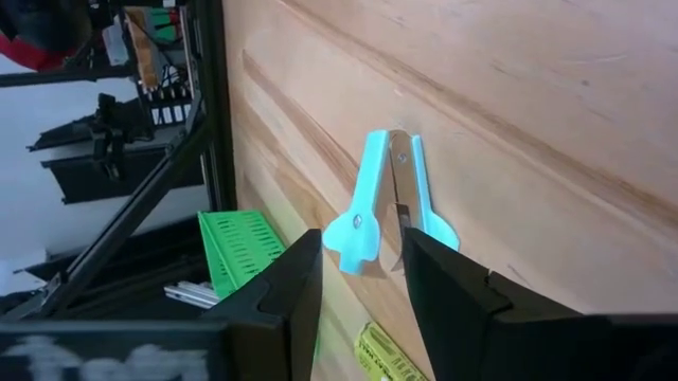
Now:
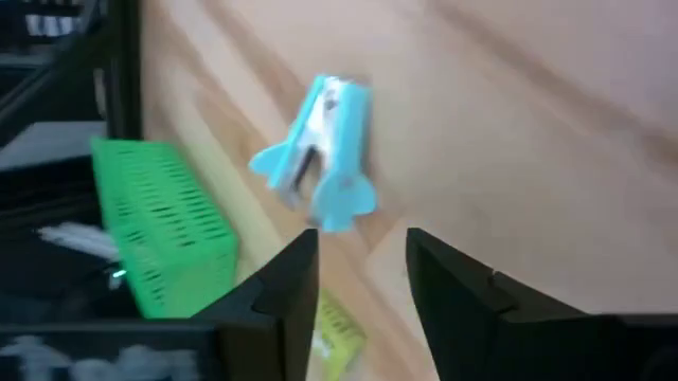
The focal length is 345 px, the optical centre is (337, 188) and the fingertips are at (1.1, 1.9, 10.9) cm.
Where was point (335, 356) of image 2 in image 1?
out of view
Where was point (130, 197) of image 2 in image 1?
[228, 259]
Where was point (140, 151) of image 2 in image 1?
[234, 220]
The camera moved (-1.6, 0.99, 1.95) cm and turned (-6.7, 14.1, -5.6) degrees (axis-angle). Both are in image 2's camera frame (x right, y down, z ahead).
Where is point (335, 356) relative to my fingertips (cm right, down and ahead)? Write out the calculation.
Same point in image 1: out of view, so can't triangulate
Depth by eye ~ 16.4 cm
Right of the camera = (x - centre x) * depth / focal length = (335 - 337) * 16.4 / 345 = -0.1 cm
Down from the camera = (y - centre y) * depth / focal length = (356 - 188) * 16.4 / 345 = 8.0 cm
Offset = (right, down, depth) - fingertips = (-0.1, 8.0, 16.4) - (1.1, 1.9, 10.9) = (-1.2, 6.1, 5.5) cm
Is that point where the fingertips would close? no
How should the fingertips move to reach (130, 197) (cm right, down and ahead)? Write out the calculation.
Same point in image 1: (228, 259)
Lens distortion: small, but the point shifts too little to triangulate reliably
Depth by eye ~ 23.2 cm
Right of the camera = (x - centre x) * depth / focal length = (130 - 337) * 23.2 / 345 = -13.9 cm
Down from the camera = (y - centre y) * depth / focal length = (197 - 188) * 23.2 / 345 = 0.6 cm
Offset = (right, down, depth) - fingertips = (-13.9, 0.6, 23.2) - (1.1, 1.9, 10.9) = (-15.0, -1.3, 12.3) cm
Is that point where the fingertips would close? no
